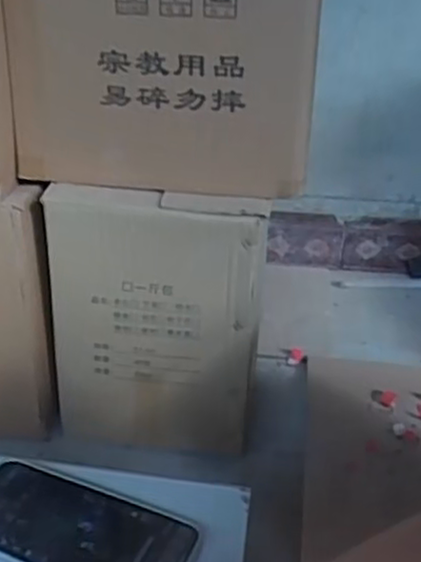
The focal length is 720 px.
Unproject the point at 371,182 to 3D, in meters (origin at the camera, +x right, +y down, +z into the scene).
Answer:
(0.364, -0.223, 1.623)

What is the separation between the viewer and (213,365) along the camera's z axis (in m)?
1.094

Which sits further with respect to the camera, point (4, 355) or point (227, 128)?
point (4, 355)

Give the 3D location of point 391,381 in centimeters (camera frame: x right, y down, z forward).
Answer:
(33.1, 18.3, 132.6)

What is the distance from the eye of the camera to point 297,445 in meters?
1.178

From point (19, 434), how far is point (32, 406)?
0.060 meters

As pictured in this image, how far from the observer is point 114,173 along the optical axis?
40.33 inches

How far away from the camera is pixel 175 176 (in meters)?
1.011

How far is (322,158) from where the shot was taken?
1.580 metres

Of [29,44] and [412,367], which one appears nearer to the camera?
[29,44]

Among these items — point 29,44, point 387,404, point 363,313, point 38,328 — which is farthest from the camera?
point 363,313

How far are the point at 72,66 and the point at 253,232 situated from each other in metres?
0.331

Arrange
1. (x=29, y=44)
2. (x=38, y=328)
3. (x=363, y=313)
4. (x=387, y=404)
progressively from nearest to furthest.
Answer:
(x=29, y=44), (x=38, y=328), (x=387, y=404), (x=363, y=313)

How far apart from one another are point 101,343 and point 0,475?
58.6 cm

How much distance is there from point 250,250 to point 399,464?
1.485 ft

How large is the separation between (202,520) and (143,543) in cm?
4.8

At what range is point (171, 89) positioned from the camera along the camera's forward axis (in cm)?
94.6

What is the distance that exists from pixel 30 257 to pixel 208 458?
42.4 cm

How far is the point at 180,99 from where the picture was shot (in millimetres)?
953

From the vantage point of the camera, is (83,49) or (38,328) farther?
(38,328)

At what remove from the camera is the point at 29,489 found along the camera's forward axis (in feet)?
1.627

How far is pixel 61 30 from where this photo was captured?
92.7 cm

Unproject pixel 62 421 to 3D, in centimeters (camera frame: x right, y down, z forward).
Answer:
(-24.0, 22.7, 115.6)
